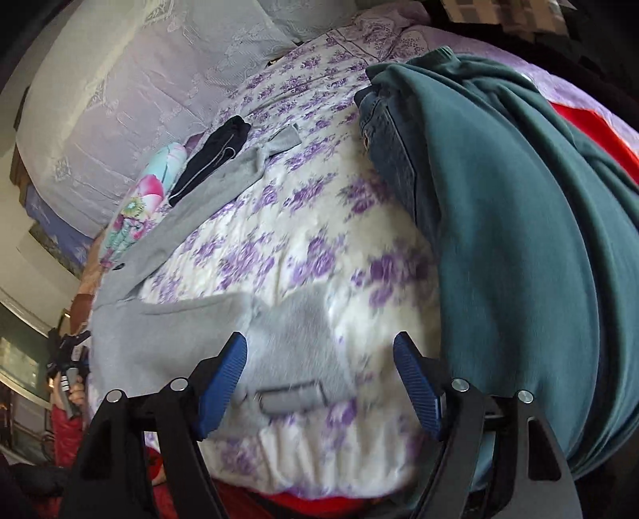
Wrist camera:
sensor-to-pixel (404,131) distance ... 5.8 inches.
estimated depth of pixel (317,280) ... 7.1 inches.
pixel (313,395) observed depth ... 5.2 inches.
